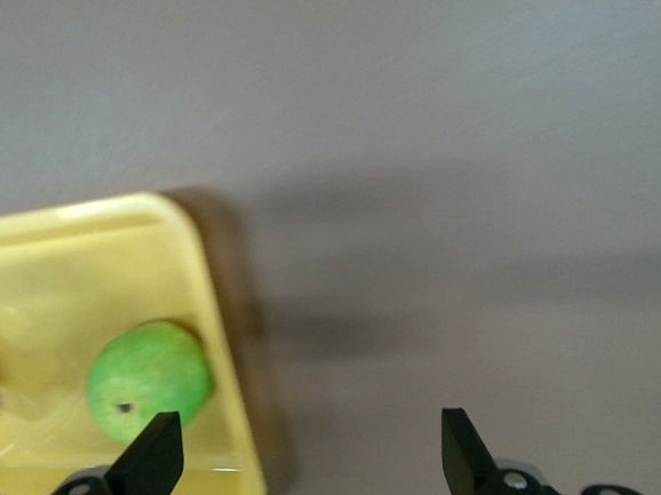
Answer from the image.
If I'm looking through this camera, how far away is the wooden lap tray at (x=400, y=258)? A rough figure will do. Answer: not in frame
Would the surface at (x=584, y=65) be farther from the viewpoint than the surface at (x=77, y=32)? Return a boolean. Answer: false
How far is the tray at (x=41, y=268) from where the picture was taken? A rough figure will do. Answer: 35 cm
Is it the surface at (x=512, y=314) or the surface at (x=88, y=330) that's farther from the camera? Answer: the surface at (x=88, y=330)
